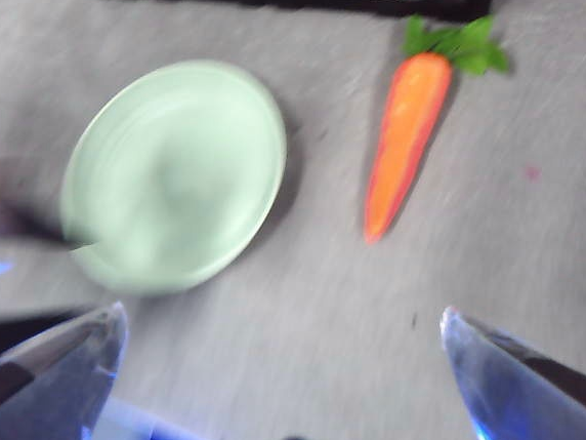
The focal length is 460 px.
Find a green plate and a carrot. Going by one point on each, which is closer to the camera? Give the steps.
Green plate: pixel (172, 175), depth ~ 41.2 cm
Carrot: pixel (408, 141), depth ~ 33.9 cm
Depths: 33.9 < 41.2
Closer: carrot
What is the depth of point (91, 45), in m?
0.49
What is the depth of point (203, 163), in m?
0.41
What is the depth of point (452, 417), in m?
0.30
